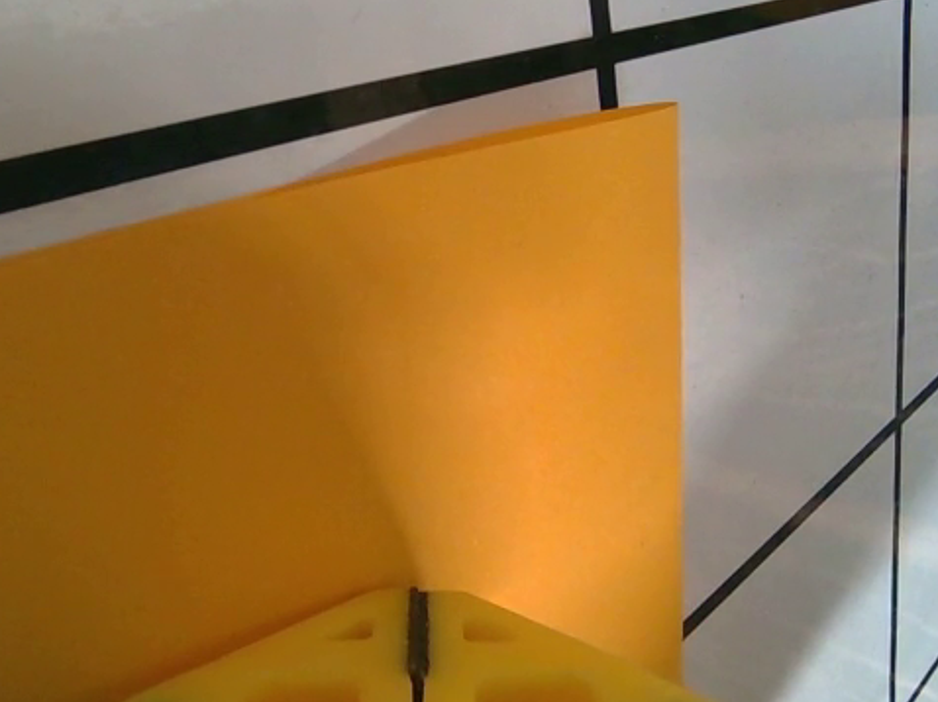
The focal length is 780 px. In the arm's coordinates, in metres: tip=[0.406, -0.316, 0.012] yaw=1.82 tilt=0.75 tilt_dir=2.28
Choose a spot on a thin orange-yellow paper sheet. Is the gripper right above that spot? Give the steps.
Thin orange-yellow paper sheet: pixel (85, 463)
Where the gripper would land: (406, 621)
Offset right in the image ≈ -0.037 m
Offset up in the image ≈ 0.027 m
Image right, in the arm's axes = (cos(yaw), sin(yaw)) = (cos(1.82), sin(1.82)) = (-0.247, 0.969)
Image up, in the arm's axes = (-sin(yaw), cos(yaw)) = (-0.969, -0.247)
Move = offset right × image right + offset up × image up = -0.037 × (-0.247, 0.969) + 0.027 × (-0.969, -0.247) = (-0.017, -0.043) m
Target = tip + move = (0.406, -0.316) + (-0.017, -0.043) = (0.389, -0.359) m
Distance to move = √((-0.017)² + (-0.043)²) = 0.046 m
Lined up (within 0.02 m)? 0.046 ≥ 0.02, so no
